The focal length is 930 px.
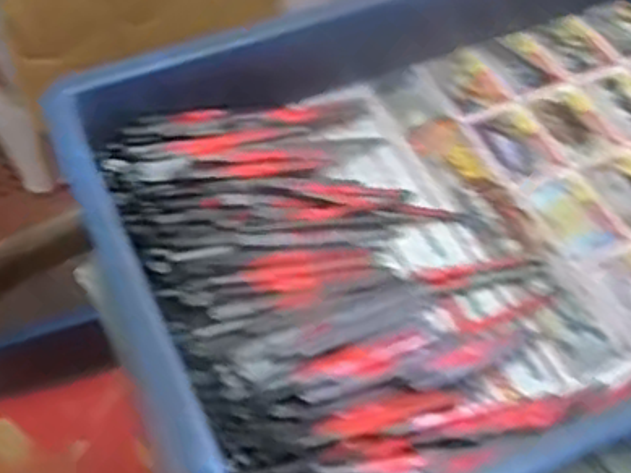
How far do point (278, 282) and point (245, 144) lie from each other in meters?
0.11

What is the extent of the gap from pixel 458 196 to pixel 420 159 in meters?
0.03

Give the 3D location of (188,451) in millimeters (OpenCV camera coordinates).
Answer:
(-57, 93, 415)

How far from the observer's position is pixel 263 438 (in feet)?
1.40

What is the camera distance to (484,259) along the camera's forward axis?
55.4cm

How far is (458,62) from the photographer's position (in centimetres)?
63.1

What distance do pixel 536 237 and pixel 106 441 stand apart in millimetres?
401

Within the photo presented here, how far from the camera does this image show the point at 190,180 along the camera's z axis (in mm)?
512

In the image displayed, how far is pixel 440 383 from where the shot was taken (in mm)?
474

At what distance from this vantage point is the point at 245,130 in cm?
55.6

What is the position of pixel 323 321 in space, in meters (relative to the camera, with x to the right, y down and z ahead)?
(0.002, 0.040, 0.458)

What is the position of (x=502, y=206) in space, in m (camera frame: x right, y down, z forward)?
(0.110, -0.020, 0.573)

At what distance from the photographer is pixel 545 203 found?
57.7cm

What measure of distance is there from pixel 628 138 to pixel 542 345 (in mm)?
171

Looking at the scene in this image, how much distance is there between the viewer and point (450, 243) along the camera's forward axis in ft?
1.81

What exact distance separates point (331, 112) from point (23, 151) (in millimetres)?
307

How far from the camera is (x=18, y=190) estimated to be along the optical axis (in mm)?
767
